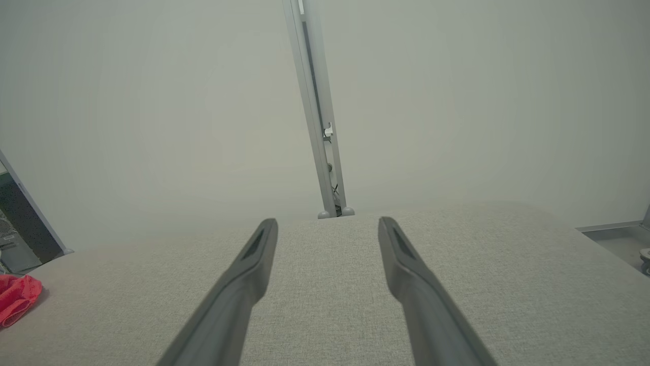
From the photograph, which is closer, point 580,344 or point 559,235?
point 580,344

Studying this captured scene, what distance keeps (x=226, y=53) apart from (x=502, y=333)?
0.752 metres

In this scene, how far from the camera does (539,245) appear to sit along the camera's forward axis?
32.0 centimetres

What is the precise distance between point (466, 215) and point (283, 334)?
1.119 feet

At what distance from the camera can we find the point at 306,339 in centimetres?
24.6

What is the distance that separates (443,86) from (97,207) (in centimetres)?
110.9

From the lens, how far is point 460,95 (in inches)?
24.66

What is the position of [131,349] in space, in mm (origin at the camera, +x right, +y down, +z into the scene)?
(-213, 163, 266)

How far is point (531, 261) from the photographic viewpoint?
29.7 cm

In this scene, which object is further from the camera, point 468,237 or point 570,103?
point 570,103

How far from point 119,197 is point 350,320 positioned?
878 millimetres

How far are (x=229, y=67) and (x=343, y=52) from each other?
0.955ft

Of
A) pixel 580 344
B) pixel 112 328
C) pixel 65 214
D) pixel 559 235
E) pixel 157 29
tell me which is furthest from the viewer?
pixel 65 214

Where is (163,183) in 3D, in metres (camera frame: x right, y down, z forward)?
(-0.497, -0.056, 0.765)

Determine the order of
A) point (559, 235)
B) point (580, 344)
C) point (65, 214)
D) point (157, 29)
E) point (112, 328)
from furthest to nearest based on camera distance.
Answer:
point (65, 214) > point (157, 29) > point (559, 235) > point (112, 328) > point (580, 344)

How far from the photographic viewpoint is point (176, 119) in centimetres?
68.7

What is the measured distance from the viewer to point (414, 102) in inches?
25.34

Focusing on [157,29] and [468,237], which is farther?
[157,29]

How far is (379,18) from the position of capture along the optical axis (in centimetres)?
57.4

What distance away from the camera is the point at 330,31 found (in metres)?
0.594

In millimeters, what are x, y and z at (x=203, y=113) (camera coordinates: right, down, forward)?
(-331, -243, 678)

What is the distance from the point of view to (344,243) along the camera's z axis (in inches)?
15.27

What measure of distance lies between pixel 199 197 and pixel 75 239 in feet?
1.722
